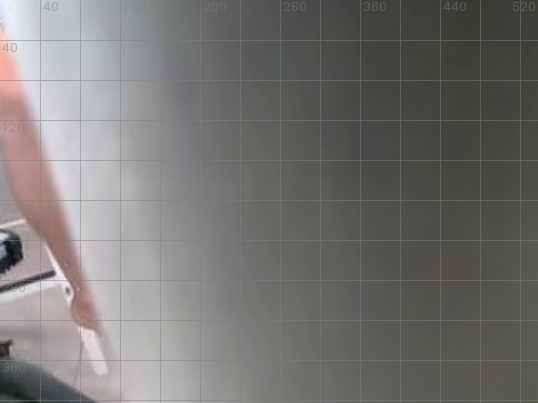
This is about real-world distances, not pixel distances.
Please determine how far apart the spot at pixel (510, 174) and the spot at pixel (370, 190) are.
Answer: About 1.0 cm.
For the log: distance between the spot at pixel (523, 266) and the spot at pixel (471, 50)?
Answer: About 1.7 cm.
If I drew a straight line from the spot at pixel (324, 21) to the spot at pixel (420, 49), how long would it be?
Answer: About 0.7 cm.
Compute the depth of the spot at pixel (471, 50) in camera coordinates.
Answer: About 4.1 cm.
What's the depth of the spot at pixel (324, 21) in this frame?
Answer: About 4.2 cm.
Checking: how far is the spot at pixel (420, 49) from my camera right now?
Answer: About 4.2 cm.
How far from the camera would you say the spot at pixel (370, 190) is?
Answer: About 4.5 cm.
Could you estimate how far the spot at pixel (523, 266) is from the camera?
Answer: About 4.6 cm.
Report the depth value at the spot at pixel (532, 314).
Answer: About 4.7 cm.
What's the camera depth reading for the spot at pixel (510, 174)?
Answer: About 4.3 cm.
